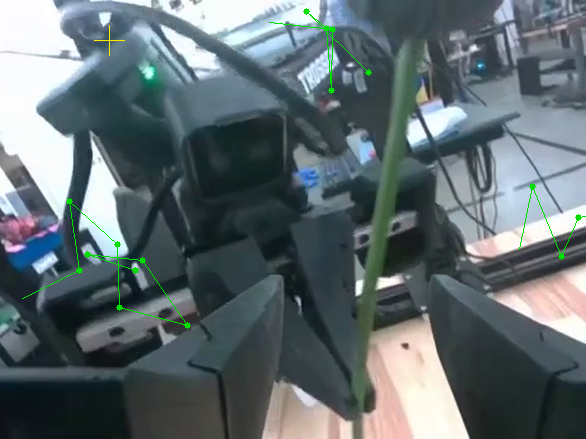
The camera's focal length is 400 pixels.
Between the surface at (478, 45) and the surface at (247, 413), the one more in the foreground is the surface at (247, 413).
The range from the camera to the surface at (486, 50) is four hundred seventy-four centimetres.
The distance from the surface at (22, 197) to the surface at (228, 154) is four hundred thirty-two centimetres.
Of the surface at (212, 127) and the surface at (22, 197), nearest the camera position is the surface at (212, 127).
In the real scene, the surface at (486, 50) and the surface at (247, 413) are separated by five hundred sixty-six centimetres, point to point.
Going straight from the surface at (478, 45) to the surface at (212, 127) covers five hundred fifty-four centimetres.
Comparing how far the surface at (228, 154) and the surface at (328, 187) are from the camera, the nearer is the surface at (228, 154).
